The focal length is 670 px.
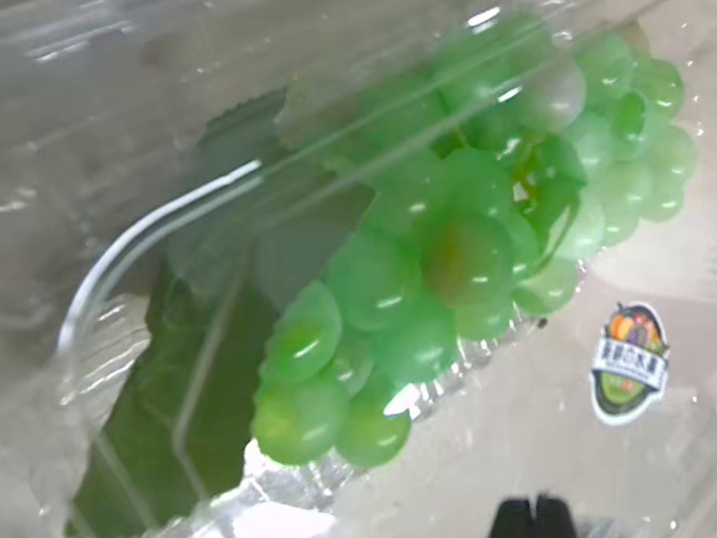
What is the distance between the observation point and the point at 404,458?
21.2cm

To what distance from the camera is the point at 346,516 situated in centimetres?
20.6

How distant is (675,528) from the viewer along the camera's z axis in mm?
306

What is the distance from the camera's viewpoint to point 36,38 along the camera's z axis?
14.3cm
